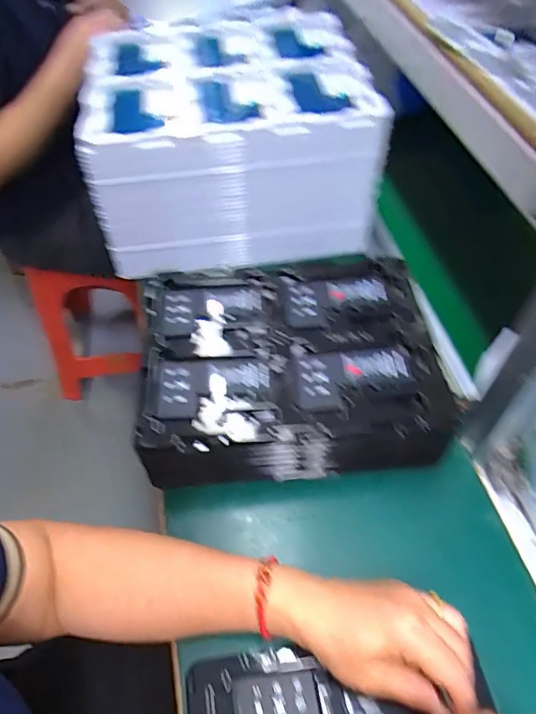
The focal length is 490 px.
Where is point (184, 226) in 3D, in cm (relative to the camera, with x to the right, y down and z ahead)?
(-10.0, -15.2, 59.2)

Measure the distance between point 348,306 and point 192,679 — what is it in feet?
1.18

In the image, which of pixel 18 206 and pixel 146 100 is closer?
pixel 146 100

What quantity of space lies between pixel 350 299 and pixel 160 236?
0.25m

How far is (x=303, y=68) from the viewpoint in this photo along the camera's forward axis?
618 millimetres

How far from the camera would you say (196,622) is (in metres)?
0.34

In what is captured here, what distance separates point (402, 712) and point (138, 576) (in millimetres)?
222

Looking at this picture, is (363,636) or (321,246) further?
(321,246)

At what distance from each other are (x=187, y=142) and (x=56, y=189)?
1.628 ft

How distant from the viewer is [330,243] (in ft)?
2.09

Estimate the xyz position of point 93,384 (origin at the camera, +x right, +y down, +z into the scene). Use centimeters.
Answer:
(-50.2, 8.4, 138.9)

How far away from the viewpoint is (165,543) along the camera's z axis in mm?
369

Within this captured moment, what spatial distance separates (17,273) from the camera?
5.487ft

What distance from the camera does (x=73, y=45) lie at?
71.1cm

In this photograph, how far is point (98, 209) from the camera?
565 mm

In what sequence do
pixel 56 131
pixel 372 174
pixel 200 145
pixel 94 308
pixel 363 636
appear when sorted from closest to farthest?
pixel 363 636 < pixel 200 145 < pixel 372 174 < pixel 56 131 < pixel 94 308

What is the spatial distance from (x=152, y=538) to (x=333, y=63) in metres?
0.58

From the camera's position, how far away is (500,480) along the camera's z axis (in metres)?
0.45

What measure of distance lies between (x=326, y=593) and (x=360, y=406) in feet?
0.53

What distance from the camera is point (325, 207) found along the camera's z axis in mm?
600

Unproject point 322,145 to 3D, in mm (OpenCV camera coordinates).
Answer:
(57, -220, 540)

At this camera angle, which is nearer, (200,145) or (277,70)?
(200,145)

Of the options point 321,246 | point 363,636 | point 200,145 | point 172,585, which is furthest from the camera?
point 321,246
